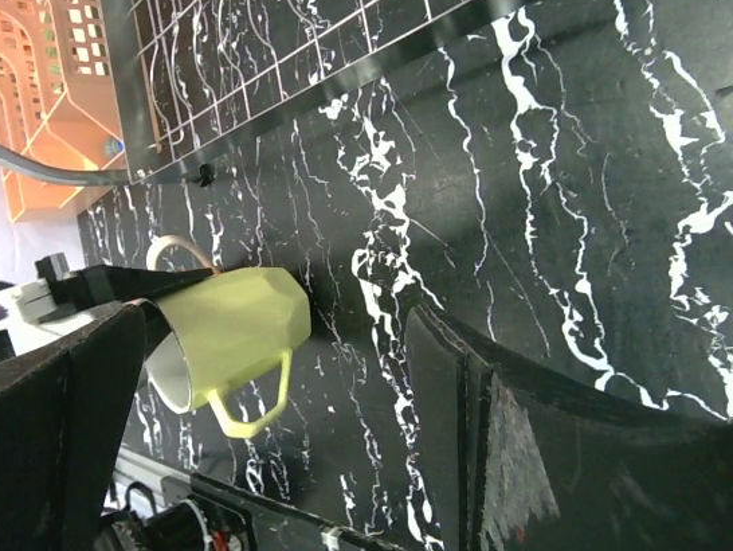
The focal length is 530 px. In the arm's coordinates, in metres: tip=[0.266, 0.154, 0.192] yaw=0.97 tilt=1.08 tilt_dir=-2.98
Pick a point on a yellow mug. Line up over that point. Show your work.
Yellow mug: at (231, 325)
Going straight down, the gripper lands at: (564, 249)
Offset right in the image ~ -0.171 m
Offset up in the image ~ -0.066 m
Image right, in the arm's axes = (cos(yaw), sin(yaw)) = (cos(0.97), sin(0.97)) = (0.565, 0.825)
Image up, in the arm's axes = (-sin(yaw), cos(yaw)) = (-0.825, 0.565)
Move = offset right * image right + offset up * image up = -0.171 * (0.565, 0.825) + (-0.066) * (-0.825, 0.565) = (-0.042, -0.178) m
Goal = tip + move = (0.266, 0.154) + (-0.042, -0.178) = (0.224, -0.024) m
Length of the move = sqrt((-0.042)**2 + (-0.178)**2) = 0.183 m
Lined up before the move (within 0.02 m)? 0.183 >= 0.02, so no
